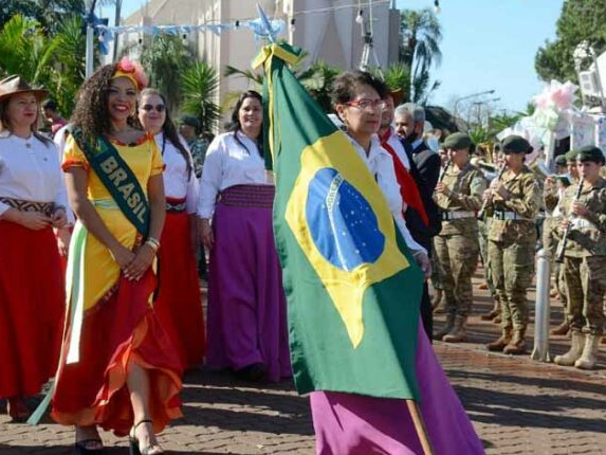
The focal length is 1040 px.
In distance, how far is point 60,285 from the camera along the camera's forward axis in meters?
6.46

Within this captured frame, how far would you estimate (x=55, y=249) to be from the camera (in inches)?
254

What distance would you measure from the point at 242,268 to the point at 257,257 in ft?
0.44

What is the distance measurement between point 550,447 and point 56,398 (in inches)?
110

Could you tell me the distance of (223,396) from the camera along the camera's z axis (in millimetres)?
7097

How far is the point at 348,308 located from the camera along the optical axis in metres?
4.00

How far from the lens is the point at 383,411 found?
4.02 meters

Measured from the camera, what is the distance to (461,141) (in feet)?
32.9

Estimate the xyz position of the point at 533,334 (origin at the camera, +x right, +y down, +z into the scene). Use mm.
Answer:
(2378, 1108, 10612)

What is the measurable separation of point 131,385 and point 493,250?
5.00 meters

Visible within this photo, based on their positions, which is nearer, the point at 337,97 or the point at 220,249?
the point at 337,97

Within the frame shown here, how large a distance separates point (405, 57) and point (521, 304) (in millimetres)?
53740

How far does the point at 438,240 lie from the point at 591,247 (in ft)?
7.05

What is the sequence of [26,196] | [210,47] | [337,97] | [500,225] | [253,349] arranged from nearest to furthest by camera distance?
1. [337,97]
2. [26,196]
3. [253,349]
4. [500,225]
5. [210,47]

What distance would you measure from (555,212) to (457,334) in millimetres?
1542

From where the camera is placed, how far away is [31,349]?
632cm

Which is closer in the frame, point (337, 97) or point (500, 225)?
point (337, 97)

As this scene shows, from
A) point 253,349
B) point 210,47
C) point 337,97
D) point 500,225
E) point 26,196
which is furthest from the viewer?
point 210,47

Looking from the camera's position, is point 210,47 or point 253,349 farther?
point 210,47

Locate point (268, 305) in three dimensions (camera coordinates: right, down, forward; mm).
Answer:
(-261, 582, 7767)

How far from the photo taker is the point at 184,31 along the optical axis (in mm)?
18756

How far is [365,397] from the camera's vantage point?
159 inches

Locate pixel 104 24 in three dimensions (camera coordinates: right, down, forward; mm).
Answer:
(-3507, -3575, 18412)
